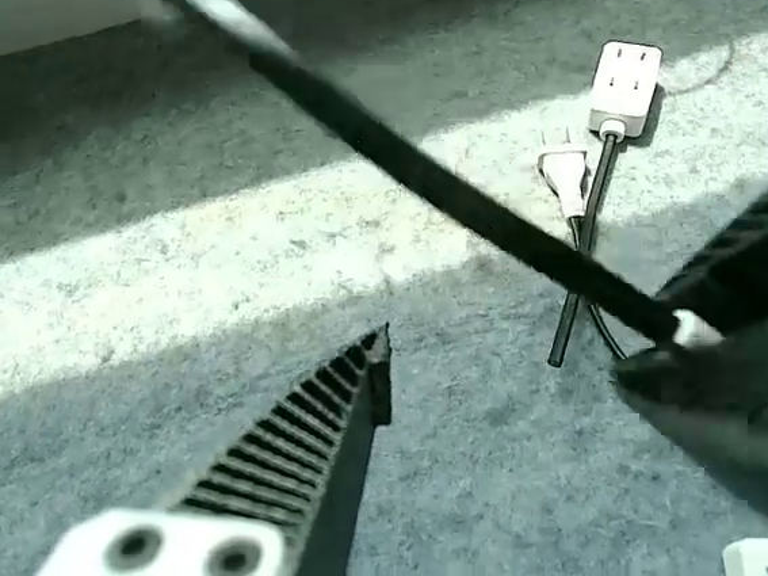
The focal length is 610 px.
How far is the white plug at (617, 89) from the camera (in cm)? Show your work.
Actual span ≈ 2.9 cm
Opposite edges: (594, 83), (652, 98)
Span in the image = √((652 - 594)² + (98 - 83)²) = 60 px
Depth = focal length · actual span / span in the image = 610 · 2.9 / 60 = 29.5 cm
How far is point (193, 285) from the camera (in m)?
0.288
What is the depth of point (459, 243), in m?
0.285
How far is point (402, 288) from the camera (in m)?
0.275
